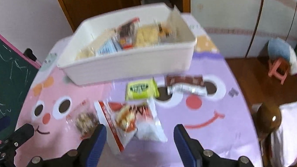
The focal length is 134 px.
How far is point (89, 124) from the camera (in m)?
0.226
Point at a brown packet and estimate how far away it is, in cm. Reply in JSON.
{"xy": [185, 85], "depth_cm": 25.3}
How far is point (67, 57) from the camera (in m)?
0.304
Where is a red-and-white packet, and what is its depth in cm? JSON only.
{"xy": [130, 118], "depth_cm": 19.5}
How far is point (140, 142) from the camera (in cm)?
22.3
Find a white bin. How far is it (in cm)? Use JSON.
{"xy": [130, 65], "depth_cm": 26.9}
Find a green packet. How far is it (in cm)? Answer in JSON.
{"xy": [141, 89], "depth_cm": 26.8}
